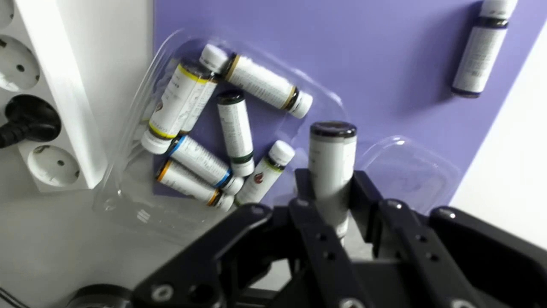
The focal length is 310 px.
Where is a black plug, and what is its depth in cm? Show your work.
Pixel: (33, 125)
Edge pixels: (25, 94), (31, 140)
Size in the image = √((31 − 25)² + (140 − 94)²) = 46 px
Physical size ≈ 3.5 cm
Distance = focal length × physical size / size in the image = 310 × 3.5 / 46 = 23.6 cm
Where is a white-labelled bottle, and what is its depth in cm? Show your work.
Pixel: (175, 176)
Edge pixels: (159, 168), (232, 204)
Size in the image = √((232 − 159)² + (204 − 168)²) = 81 px
Physical size ≈ 7.8 cm
Distance = focal length × physical size / size in the image = 310 × 7.8 / 81 = 29.9 cm
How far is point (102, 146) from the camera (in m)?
0.301
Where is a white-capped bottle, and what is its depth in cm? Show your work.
Pixel: (186, 151)
Edge pixels: (199, 175), (213, 154)
Size in the image = √((213 − 199)² + (175 − 154)²) = 25 px
Physical size ≈ 2.4 cm
Distance = focal length × physical size / size in the image = 310 × 2.4 / 25 = 29.8 cm
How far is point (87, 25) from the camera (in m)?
0.251
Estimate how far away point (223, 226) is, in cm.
11.0
